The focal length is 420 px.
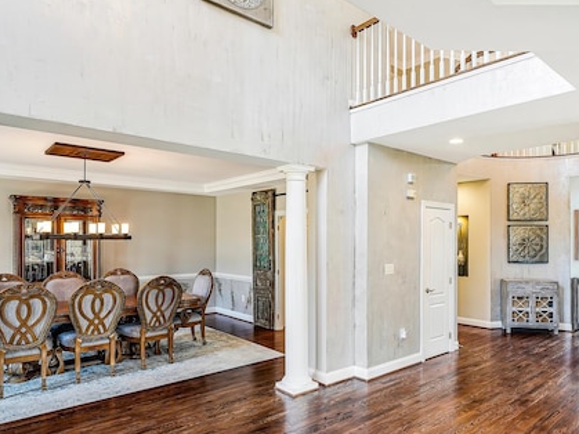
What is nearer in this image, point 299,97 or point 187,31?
point 187,31

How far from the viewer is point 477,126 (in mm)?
3720

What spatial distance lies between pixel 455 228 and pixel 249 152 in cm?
322

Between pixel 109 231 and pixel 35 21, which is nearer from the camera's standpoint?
pixel 35 21

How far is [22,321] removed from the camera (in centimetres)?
445

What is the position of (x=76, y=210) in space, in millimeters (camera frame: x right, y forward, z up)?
(-3452, 7596, 77)

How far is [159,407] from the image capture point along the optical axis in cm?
396

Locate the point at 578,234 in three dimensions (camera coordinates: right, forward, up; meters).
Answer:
(4.77, 6.37, -0.27)

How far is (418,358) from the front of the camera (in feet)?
16.2

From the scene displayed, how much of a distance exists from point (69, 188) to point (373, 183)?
18.0 ft

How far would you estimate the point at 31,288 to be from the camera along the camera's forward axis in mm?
4552

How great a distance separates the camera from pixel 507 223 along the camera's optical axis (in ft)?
22.1

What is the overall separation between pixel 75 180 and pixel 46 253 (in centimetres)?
125

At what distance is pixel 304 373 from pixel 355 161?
2.33 metres

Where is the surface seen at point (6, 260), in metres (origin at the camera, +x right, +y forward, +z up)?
(-4.26, 7.12, -0.69)

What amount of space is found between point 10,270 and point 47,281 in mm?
1471

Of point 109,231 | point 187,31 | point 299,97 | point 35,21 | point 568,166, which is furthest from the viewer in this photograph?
point 109,231

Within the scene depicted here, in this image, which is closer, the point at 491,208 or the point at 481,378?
the point at 481,378

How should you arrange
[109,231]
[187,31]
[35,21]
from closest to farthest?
[35,21] → [187,31] → [109,231]

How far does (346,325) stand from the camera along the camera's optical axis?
4521 millimetres

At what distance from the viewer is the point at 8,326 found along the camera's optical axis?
4406 millimetres

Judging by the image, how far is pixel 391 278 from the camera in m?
4.74

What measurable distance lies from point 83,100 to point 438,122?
274 cm
